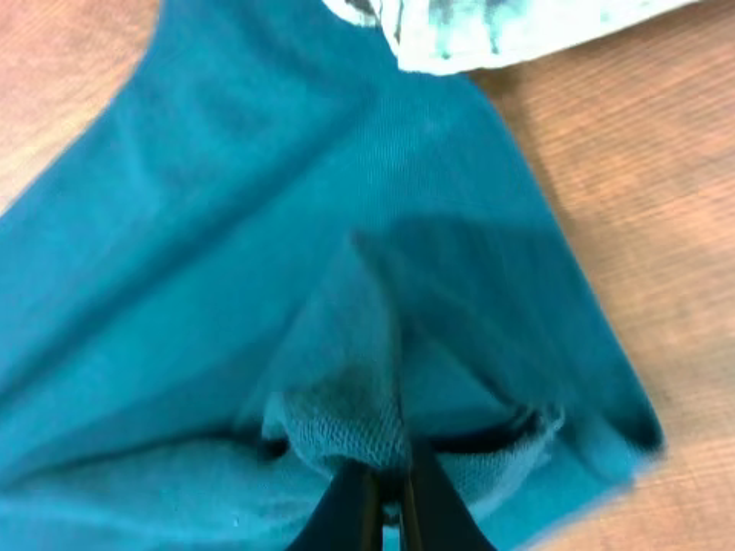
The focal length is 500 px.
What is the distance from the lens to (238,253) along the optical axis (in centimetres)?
19.0

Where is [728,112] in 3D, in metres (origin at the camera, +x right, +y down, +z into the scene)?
(0.101, -0.046, 0.132)

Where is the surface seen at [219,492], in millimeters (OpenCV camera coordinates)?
(-57, 84, 195)

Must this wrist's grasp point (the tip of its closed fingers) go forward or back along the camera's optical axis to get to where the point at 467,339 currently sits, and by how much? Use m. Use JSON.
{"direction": "forward", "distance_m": 0.065}

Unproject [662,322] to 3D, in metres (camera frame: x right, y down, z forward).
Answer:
(0.089, 0.014, 0.143)

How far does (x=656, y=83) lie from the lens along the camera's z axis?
13.7cm

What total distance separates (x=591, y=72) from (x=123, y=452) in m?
0.23

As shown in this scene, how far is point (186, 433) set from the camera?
207 mm

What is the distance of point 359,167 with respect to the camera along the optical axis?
168mm

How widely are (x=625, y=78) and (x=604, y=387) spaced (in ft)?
0.30

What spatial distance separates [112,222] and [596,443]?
197 millimetres

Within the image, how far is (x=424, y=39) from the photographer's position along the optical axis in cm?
12.0

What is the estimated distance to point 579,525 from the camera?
0.16m

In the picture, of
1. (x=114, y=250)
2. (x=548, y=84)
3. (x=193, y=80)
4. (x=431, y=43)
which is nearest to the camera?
(x=431, y=43)

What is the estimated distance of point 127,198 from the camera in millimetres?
201

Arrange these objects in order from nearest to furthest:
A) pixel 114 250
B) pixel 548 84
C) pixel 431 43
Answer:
pixel 431 43 < pixel 548 84 < pixel 114 250

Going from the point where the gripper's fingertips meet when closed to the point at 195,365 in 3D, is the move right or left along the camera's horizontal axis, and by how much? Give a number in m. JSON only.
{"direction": "left", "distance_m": 0.074}

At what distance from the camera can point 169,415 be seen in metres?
0.21

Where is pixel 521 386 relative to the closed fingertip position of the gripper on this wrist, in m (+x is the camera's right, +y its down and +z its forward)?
(0.043, 0.001, 0.060)

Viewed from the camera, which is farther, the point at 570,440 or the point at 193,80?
the point at 193,80

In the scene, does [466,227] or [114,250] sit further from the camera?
[114,250]

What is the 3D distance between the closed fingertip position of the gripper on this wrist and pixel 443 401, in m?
0.07

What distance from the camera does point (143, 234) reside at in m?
0.20

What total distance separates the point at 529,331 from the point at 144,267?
5.84 inches

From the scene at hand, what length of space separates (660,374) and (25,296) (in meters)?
0.26

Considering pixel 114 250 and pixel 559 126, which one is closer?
pixel 559 126

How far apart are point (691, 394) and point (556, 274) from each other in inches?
2.10
